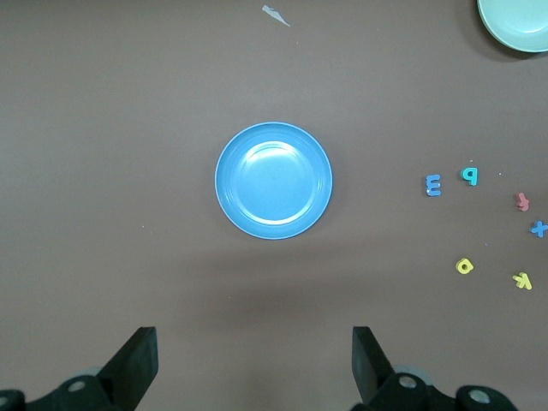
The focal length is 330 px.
What's the along-axis gap between the gripper tips and the blue plate located at (272, 173) in mm? A rough figure will do.
Answer:
420 millimeters
Verify: TCP axis passes within 40 millimeters of the blue plate located at (272, 173). Yes or no?
Answer:
No
